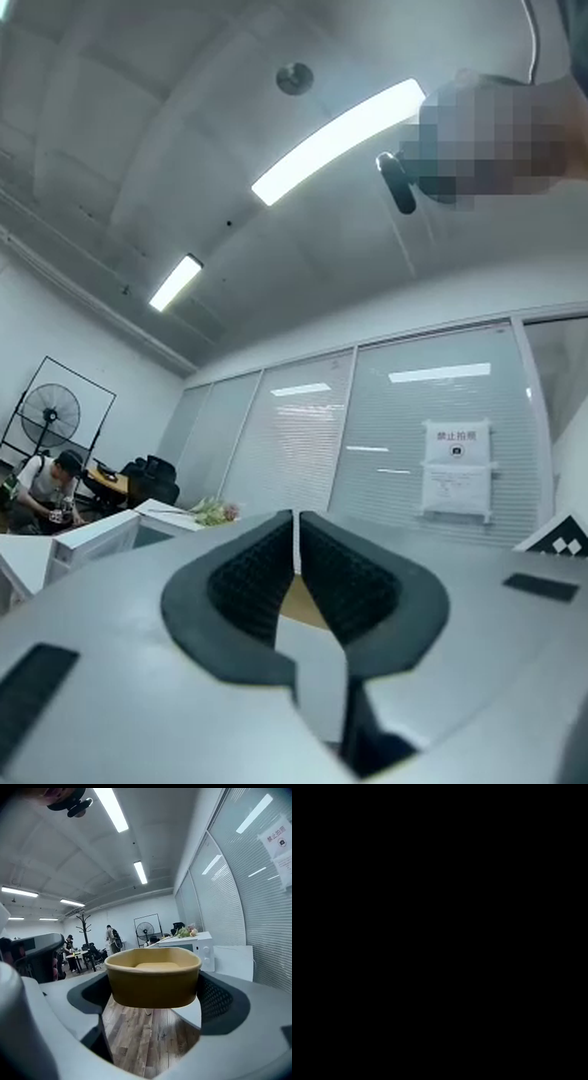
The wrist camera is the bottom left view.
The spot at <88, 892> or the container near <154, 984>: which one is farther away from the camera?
spot at <88, 892>
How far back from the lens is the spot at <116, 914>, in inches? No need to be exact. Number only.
200
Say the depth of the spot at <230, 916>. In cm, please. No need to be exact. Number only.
97
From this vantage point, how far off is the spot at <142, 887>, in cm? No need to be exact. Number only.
438
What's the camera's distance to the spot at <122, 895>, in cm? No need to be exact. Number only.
457
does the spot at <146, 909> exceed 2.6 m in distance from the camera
Yes.
